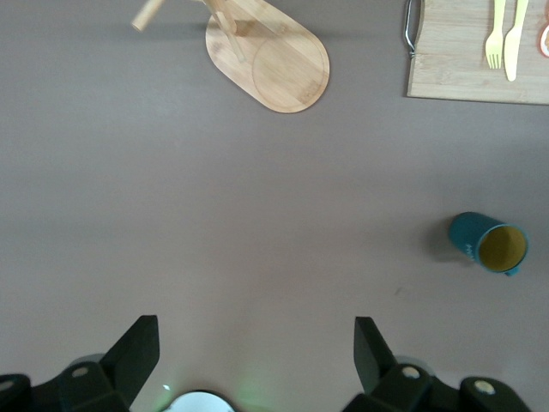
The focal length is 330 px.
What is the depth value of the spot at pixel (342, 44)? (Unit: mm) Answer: 550
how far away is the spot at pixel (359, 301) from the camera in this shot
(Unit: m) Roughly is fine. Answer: 0.65
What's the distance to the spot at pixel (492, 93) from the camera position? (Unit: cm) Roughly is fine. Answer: 55
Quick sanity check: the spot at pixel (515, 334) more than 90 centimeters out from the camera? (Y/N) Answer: N
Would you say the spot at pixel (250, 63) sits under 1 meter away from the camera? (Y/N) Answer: Y
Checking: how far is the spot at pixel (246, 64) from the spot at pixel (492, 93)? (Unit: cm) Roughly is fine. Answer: 41
